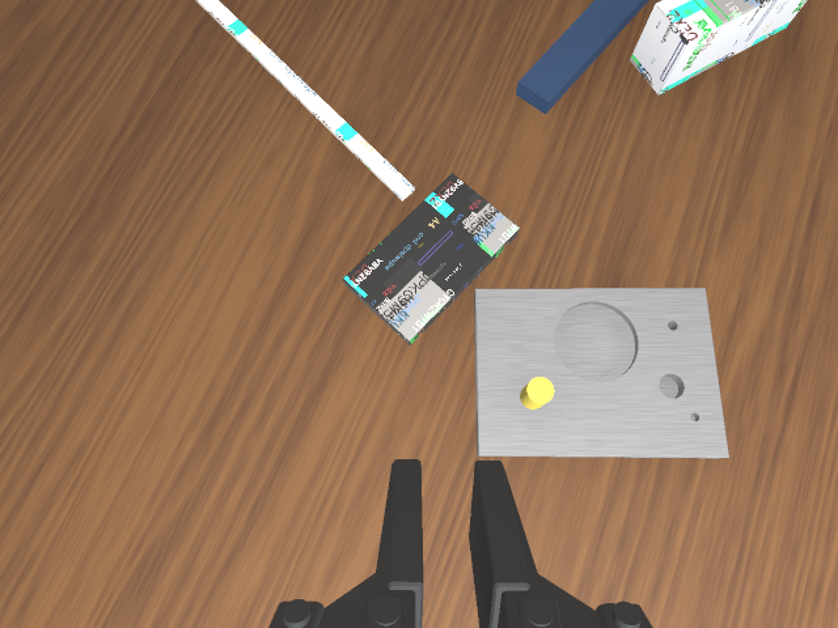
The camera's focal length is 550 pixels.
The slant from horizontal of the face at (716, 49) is 90°.
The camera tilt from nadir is 16°.
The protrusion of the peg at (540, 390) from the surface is 2 centimeters.
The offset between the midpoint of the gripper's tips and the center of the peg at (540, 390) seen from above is 6 centimeters.
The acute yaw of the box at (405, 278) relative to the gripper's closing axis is 47°.
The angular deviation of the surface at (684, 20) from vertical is 89°.
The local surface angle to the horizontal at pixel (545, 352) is 0°.
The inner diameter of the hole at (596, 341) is 4 centimeters.
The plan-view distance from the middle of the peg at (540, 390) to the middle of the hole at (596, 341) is 4 centimeters.
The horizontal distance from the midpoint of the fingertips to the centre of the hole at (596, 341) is 11 centimeters.
